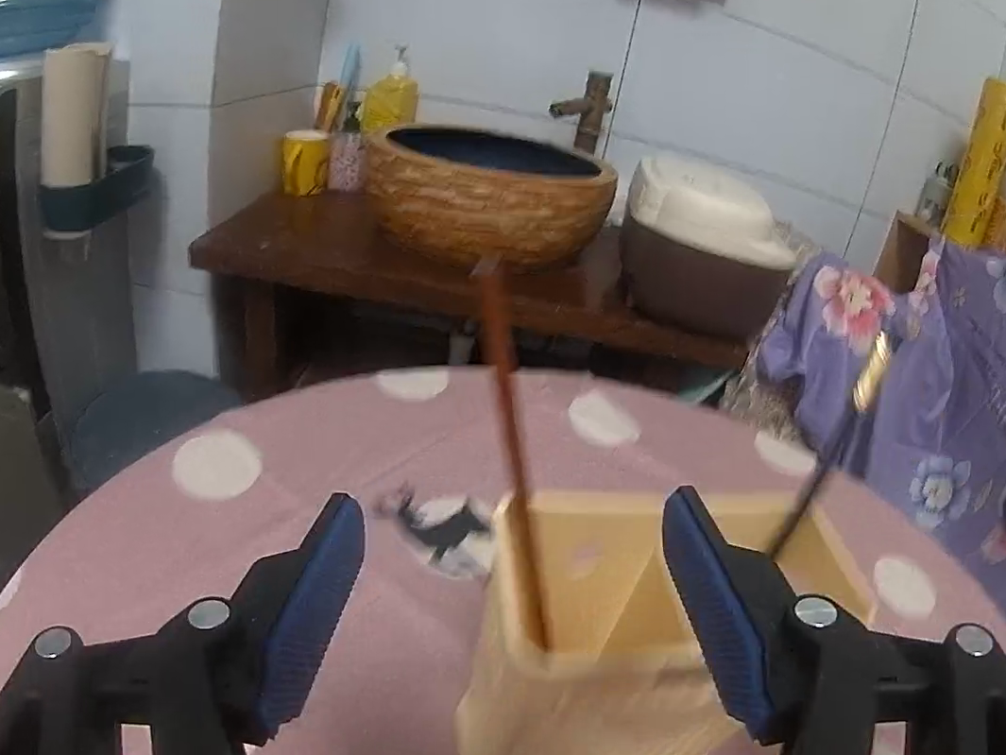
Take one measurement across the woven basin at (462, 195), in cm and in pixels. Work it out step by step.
Physical size ≈ 33.4 cm
Opposite edges: (368, 184), (606, 215)
Size in the image = √((606 - 368)² + (215 - 184)²) = 240 px
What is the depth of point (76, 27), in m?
0.536
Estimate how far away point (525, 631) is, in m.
0.160
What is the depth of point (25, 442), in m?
0.620
